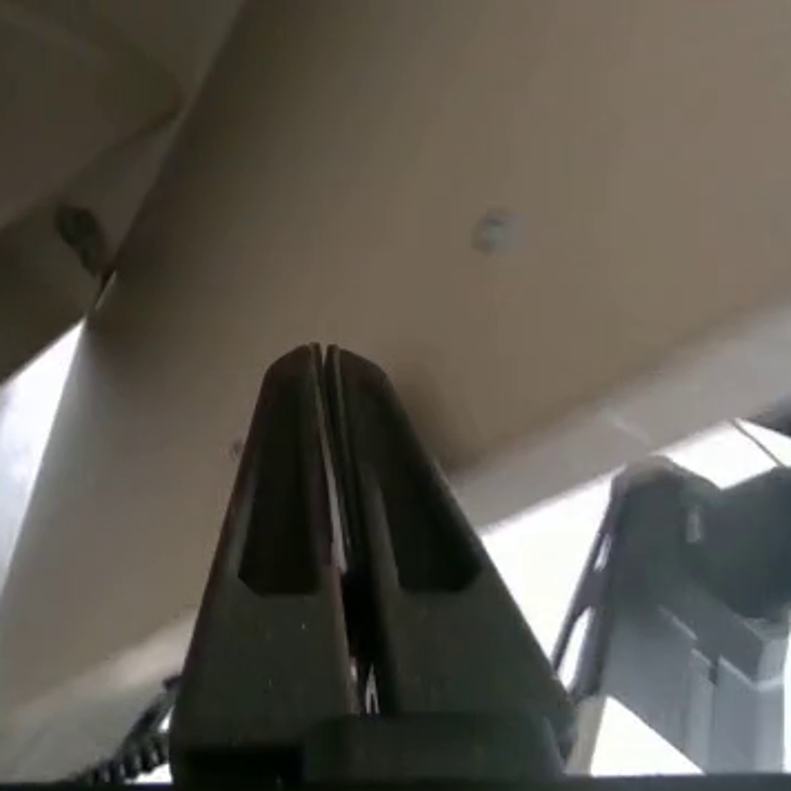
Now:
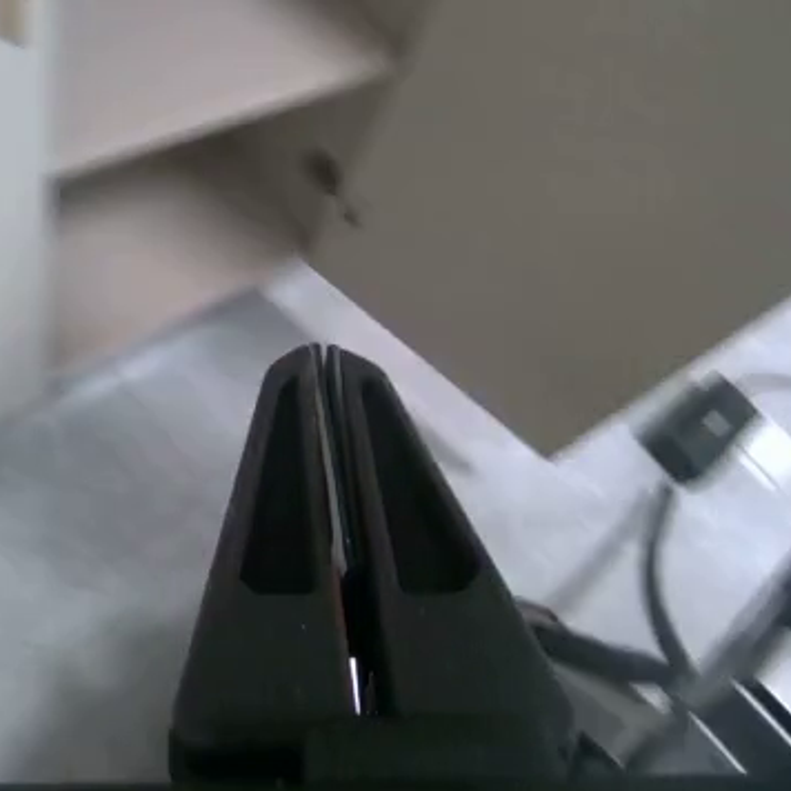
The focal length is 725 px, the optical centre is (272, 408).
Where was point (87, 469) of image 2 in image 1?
out of view
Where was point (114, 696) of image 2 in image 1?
out of view
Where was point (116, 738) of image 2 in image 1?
out of view
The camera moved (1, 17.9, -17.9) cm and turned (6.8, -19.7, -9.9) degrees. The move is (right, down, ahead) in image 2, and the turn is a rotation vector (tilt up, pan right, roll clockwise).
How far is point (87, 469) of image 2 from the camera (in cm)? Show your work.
Match in image 1: out of view, so can't triangulate
Depth by eye ~ 84.6 cm
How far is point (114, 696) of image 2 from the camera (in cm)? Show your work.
Match in image 1: out of view, so can't triangulate
Depth by eye ~ 74.4 cm
